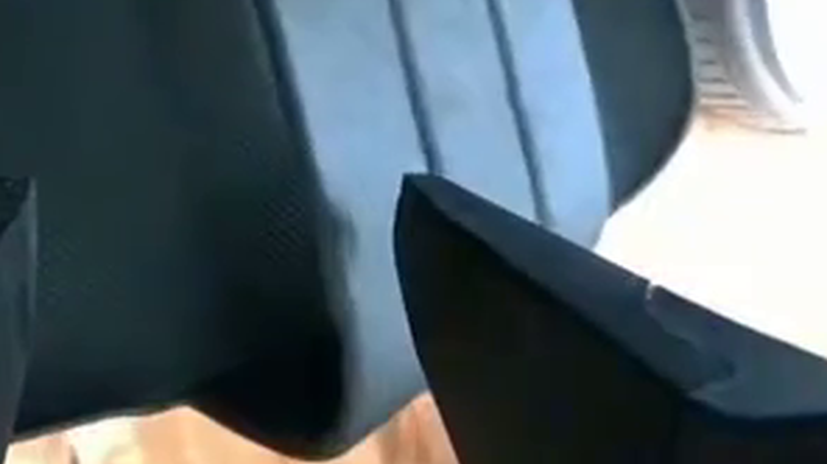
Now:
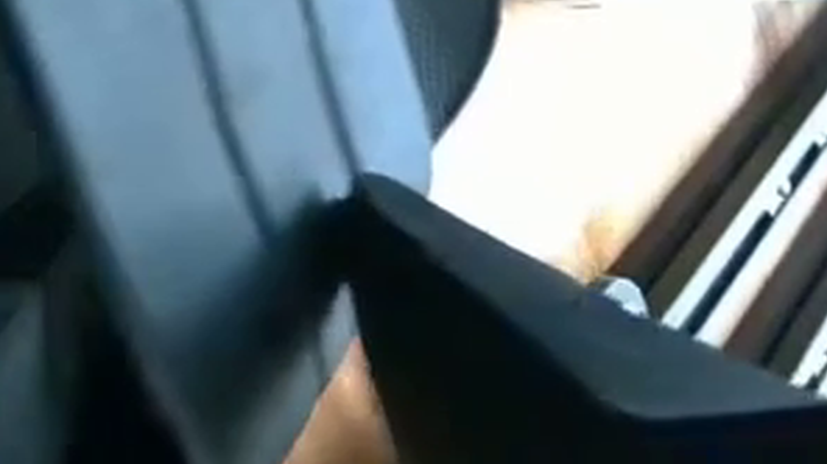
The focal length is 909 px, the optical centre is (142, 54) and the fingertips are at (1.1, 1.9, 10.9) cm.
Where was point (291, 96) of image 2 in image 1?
[487, 126]
